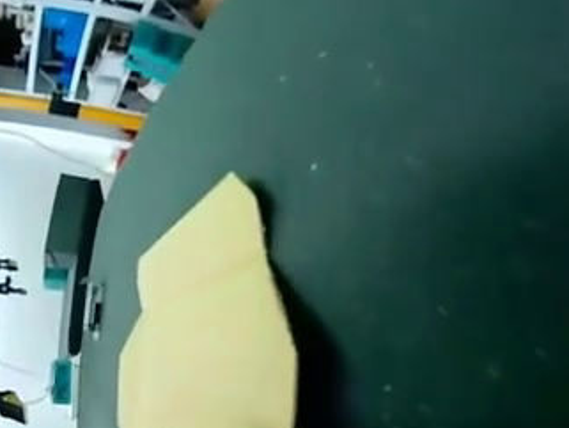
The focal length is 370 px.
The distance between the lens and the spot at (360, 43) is thirteen centimetres.
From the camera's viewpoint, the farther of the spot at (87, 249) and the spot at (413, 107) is the spot at (87, 249).
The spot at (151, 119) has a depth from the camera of forty-four centimetres.
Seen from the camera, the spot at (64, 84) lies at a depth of two hundred eighty-three centimetres.
